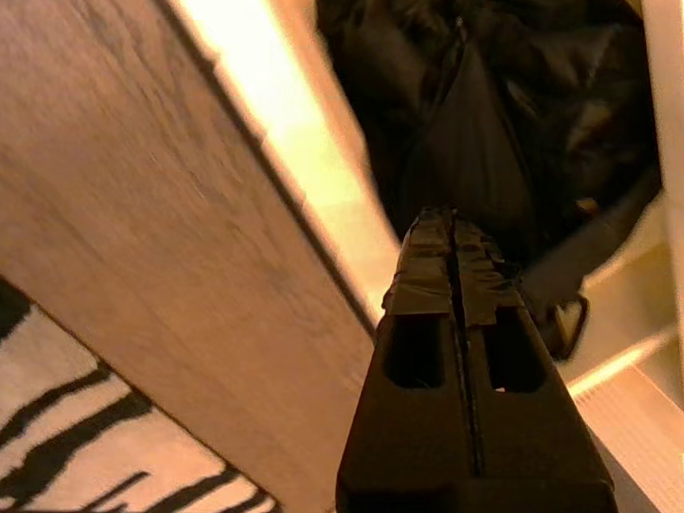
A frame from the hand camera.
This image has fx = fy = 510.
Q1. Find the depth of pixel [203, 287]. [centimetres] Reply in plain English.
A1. Measured from the camera, pixel [203, 287] is 62.6 cm away.

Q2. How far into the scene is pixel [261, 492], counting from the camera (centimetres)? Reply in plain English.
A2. Pixel [261, 492] is at a depth of 81.3 cm.

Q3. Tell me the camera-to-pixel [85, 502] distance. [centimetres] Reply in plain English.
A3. From the lens, pixel [85, 502] is about 72.9 cm away.

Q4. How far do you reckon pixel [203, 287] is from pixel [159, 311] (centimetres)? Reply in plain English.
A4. The vector from pixel [203, 287] to pixel [159, 311] has a length of 5.8 cm.

